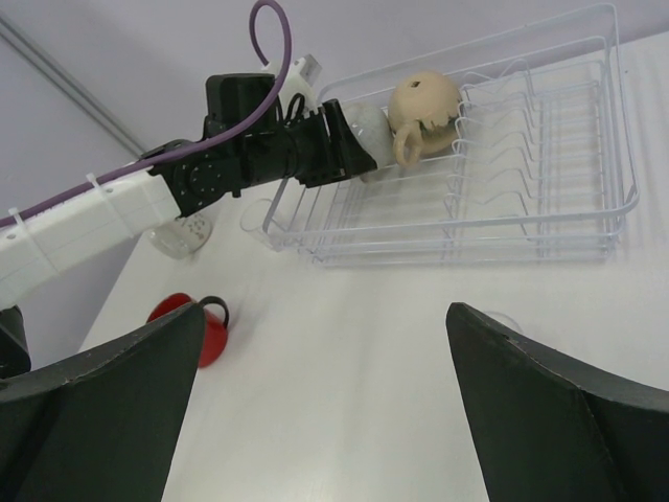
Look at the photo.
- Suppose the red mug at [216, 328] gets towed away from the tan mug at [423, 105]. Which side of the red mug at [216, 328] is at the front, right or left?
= left
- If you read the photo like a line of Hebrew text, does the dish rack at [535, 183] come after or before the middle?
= before
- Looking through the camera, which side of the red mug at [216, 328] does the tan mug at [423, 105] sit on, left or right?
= right
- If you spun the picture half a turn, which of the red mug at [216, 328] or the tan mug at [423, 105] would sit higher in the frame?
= the red mug
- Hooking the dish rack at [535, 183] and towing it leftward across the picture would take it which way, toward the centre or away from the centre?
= toward the centre
